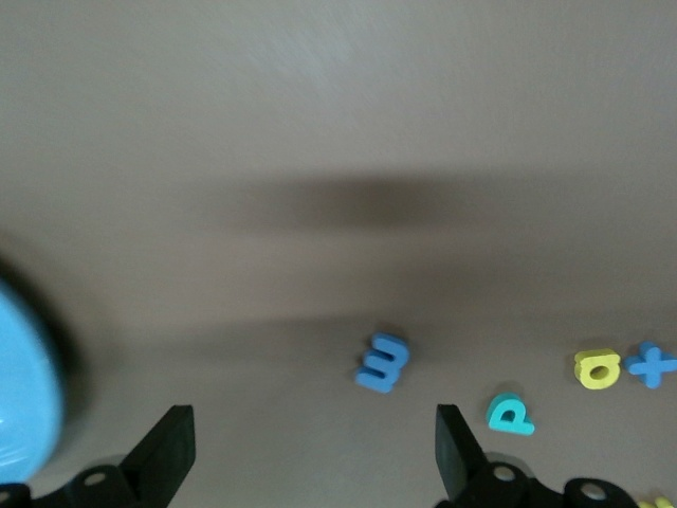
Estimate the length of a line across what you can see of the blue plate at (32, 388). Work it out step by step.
Actual size ~ 10.5 cm
Opposite edges: (32, 311), (32, 474)
Size in the image = 474 - 311 = 163 px
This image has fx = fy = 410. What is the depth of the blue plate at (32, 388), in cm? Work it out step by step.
Depth = focal length * actual size / size in the image = 410 * 10.5 / 163 = 26.4 cm
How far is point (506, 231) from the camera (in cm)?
23.5
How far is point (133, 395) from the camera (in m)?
0.276
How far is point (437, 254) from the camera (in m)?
0.241
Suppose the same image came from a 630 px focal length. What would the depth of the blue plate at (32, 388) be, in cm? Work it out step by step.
Depth = focal length * actual size / size in the image = 630 * 10.5 / 163 = 40.6 cm
